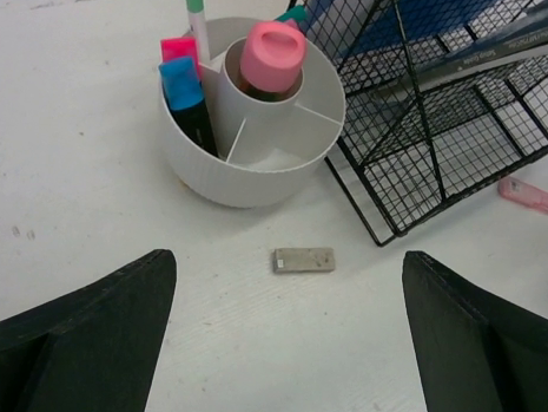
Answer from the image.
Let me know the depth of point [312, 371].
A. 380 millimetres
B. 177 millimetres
A.
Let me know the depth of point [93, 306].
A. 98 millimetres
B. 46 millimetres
A.
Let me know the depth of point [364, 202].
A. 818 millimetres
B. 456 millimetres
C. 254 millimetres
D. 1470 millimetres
B.
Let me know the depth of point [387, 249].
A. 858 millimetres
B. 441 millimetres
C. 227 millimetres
B.
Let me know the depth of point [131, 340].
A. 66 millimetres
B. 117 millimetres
B.
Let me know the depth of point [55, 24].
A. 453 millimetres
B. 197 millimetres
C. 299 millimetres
A.
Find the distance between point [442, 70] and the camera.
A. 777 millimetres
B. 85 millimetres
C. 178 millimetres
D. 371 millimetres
D.
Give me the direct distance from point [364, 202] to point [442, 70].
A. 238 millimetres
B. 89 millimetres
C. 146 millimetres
C.
